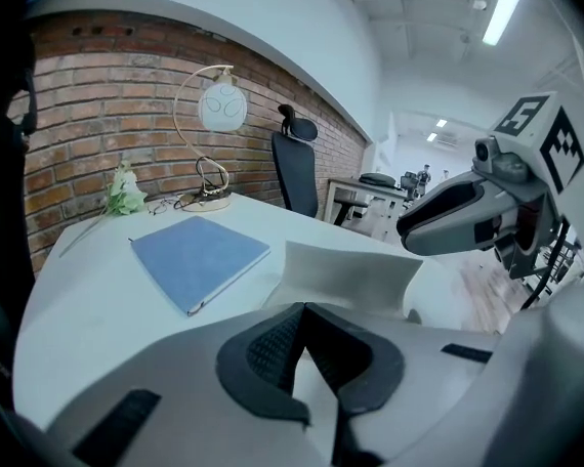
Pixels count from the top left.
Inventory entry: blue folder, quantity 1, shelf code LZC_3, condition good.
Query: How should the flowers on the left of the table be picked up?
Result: Gently, by the stem
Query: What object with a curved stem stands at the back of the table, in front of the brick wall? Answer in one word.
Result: Lamp
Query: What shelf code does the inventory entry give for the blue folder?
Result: The shelf code for the blue folder is LZC_3.
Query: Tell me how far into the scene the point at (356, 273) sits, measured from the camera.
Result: The scene depth at the point at (356, 273) is 6.3 inches.
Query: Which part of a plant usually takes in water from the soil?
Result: The roots
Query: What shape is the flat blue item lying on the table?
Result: The flat blue item is rectangular.
